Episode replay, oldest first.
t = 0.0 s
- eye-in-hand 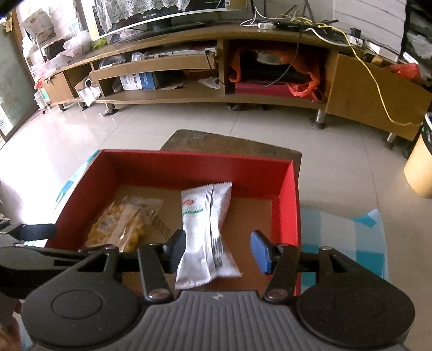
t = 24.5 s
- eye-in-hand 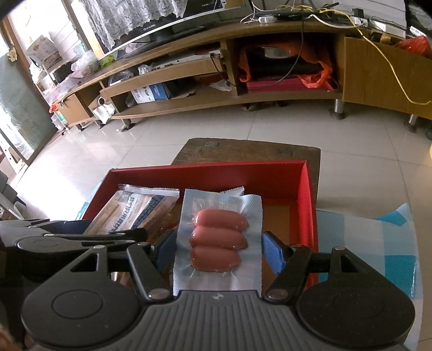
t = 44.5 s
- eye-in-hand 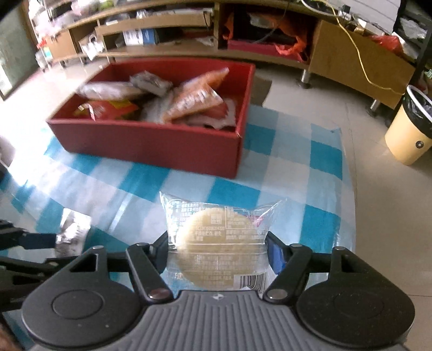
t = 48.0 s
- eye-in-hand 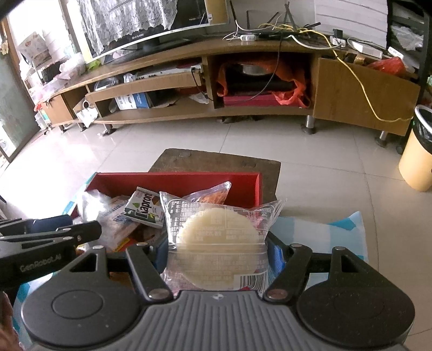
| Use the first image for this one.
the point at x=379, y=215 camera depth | 24.8 cm |
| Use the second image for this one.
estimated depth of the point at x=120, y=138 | 102.1 cm |
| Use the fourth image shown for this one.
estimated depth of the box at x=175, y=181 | 28.5 cm |
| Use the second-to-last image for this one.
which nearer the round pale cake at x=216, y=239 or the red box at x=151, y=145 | the round pale cake |
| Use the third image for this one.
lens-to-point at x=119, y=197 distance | 21.4 cm |
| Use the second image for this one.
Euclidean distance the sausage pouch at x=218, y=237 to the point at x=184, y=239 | 2.5 cm |
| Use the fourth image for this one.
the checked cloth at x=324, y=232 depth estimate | 24.6 cm |
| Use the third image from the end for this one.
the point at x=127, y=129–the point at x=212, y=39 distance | 74.3 cm |
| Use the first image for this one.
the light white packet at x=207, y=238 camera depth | 21.1 cm |
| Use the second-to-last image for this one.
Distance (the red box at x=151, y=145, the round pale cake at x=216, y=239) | 14.3 cm |
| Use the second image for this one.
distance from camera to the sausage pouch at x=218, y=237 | 13.0 cm |
